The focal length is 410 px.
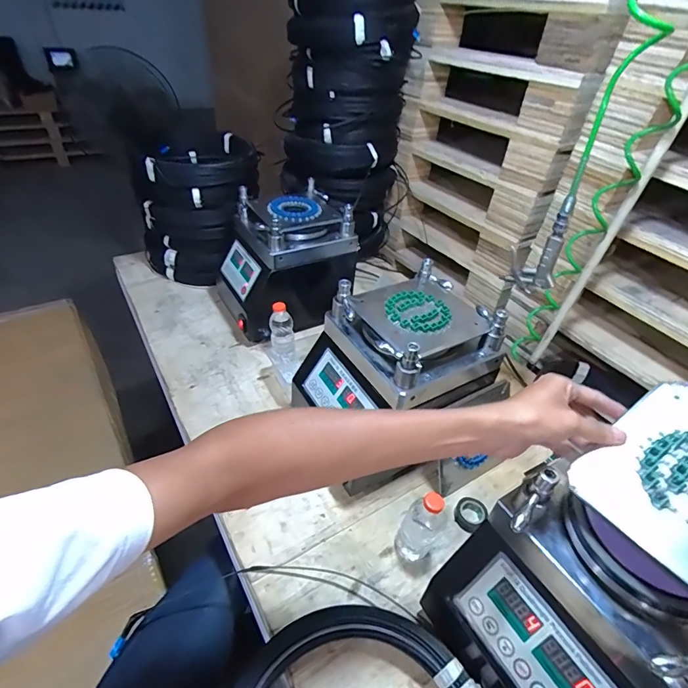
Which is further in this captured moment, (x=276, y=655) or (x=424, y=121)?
(x=424, y=121)

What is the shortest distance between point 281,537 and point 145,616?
213 mm

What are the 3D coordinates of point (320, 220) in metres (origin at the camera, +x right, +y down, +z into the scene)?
(-0.053, -0.275, 0.912)

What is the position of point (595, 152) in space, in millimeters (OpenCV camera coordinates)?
(501, -382, 820)

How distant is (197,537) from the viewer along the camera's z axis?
32.39 inches

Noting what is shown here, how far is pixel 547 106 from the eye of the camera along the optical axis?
0.90m

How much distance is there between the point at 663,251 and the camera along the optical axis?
2.552 feet

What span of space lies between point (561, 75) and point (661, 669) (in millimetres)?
986

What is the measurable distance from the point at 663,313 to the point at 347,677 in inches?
32.63

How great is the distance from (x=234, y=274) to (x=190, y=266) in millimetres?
229

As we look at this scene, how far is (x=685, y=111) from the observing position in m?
0.65

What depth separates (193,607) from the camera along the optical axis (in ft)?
1.99

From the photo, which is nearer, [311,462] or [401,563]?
[311,462]

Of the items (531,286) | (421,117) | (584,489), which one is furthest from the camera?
(421,117)

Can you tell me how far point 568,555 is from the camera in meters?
0.41

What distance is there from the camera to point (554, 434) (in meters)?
0.40

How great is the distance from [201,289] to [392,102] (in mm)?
735

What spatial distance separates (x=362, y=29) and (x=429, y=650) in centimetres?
119.6

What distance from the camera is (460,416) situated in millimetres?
388

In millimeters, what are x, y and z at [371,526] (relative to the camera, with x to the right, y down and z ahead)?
(45, 295, 664)

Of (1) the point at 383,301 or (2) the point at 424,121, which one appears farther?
(2) the point at 424,121

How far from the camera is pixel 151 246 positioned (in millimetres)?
1150

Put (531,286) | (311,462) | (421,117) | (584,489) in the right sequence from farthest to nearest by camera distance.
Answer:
(421,117), (531,286), (584,489), (311,462)
